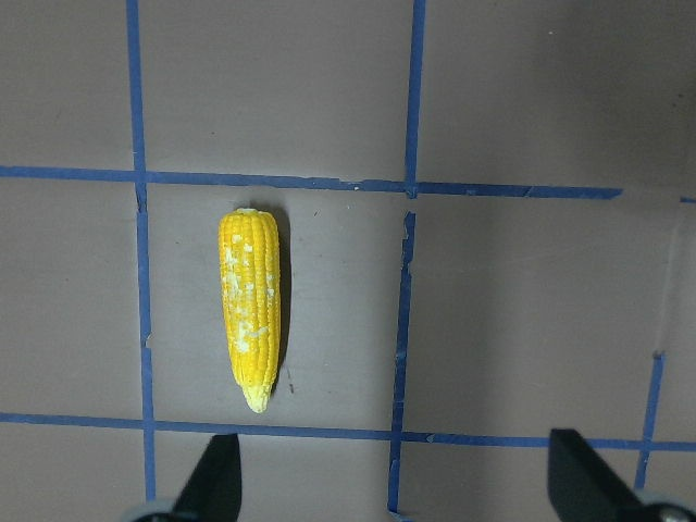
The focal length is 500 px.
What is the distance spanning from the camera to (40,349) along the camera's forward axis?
477mm

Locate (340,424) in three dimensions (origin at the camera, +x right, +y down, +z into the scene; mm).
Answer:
(-10, 156, 487)

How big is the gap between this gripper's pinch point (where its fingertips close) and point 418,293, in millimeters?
306

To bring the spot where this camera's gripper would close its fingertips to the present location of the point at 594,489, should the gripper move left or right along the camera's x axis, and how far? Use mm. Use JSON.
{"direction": "right", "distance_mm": 44}

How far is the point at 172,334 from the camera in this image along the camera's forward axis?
0.47 m

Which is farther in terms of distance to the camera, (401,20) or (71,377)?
(71,377)

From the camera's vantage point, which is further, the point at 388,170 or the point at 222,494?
the point at 388,170

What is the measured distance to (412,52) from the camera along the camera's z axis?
1.385 feet

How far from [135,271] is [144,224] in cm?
4.4

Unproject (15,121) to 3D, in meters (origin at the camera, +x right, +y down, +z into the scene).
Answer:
(-0.292, -0.124, 0.438)

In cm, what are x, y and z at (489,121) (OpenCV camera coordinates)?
(11.9, -12.1, 43.2)

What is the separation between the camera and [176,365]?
479mm

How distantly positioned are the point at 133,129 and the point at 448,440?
0.41 metres

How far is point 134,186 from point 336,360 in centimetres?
24.1

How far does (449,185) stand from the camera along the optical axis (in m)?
0.44

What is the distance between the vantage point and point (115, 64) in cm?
42.8

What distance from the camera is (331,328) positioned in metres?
0.47

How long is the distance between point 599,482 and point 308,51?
1.294 feet

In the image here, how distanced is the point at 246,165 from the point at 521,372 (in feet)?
1.04

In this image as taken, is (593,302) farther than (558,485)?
Yes

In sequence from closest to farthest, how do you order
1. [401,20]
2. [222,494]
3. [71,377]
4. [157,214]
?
[222,494], [401,20], [157,214], [71,377]

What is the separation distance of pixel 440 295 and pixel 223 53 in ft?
0.93

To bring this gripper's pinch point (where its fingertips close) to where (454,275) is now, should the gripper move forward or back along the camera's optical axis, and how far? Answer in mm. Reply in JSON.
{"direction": "forward", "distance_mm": 297}

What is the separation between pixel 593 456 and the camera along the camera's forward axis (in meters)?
0.13

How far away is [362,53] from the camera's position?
42.3cm

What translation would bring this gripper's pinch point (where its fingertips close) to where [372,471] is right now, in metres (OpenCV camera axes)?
(0.009, 0.147, 0.335)

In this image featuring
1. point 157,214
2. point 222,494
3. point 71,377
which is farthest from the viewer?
point 71,377
